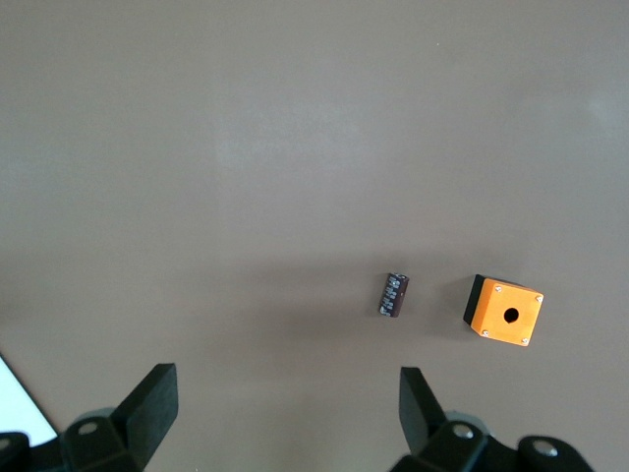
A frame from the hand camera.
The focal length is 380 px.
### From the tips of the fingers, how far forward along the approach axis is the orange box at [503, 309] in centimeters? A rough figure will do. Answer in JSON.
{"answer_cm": 34}

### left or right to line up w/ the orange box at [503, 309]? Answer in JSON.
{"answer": "right"}

